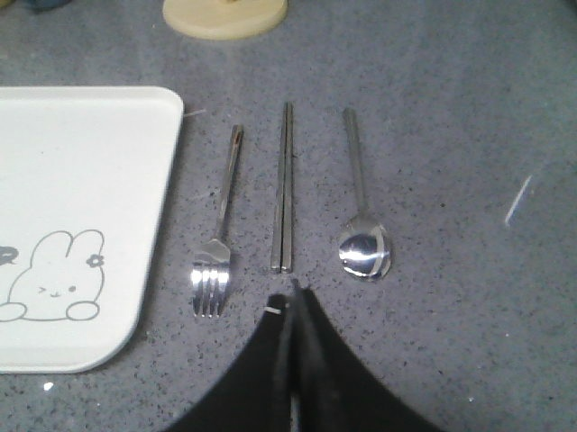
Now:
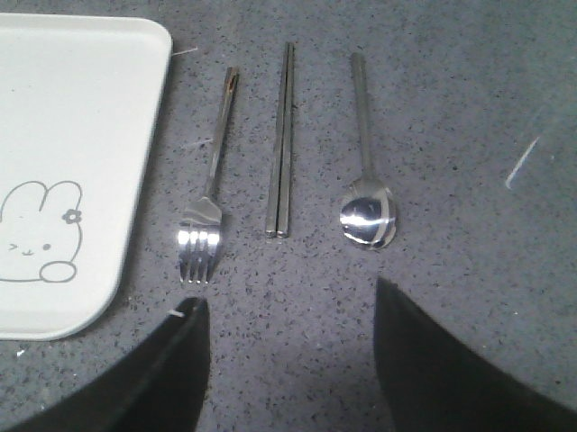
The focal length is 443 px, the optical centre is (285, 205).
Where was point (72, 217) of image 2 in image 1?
[95, 261]
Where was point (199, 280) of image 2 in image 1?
[211, 314]
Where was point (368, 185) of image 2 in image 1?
[363, 223]
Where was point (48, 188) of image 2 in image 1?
[73, 237]
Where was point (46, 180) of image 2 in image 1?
[71, 229]
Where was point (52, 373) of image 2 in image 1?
[77, 403]
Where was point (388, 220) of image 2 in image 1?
[383, 253]
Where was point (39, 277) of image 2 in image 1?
[65, 316]
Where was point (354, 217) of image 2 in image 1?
[352, 252]
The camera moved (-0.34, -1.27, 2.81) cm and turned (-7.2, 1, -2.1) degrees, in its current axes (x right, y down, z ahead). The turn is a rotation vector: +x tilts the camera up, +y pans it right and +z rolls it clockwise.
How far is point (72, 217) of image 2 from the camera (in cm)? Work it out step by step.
Same point in image 1: (95, 261)
Lens distortion: small
With the camera's turn undone = (95, 261) rotated by (7.2, -1, 2.1) degrees = (86, 198)
Shift in y = 198 − 217 = -19 px
Pixels from centre = 198 − 205 = -7 px
Depth = (focal length × move down − pixels from centre × move ahead) / shift = (443 × (-1.27) − (-7) × 2.81) / (-19) = (-562.61 − (-19.67)) / (-19) = -542.94 / (-19) = 28.6 cm
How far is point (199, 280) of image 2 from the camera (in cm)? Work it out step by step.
Same point in image 1: (211, 314)
Lens distortion: small
With the camera's turn undone = (211, 314) rotated by (7.2, -1, 2.1) degrees = (202, 254)
Shift in y = 254 − 280 = -26 px
Pixels from centre = 254 − 205 = 49 px
Depth = (focal length × move down − pixels from centre × move ahead) / shift = (443 × (-1.27) − 49 × 2.81) / (-26) = (-562.61 − 137.69) / (-26) = -700.3 / (-26) = 26.9 cm
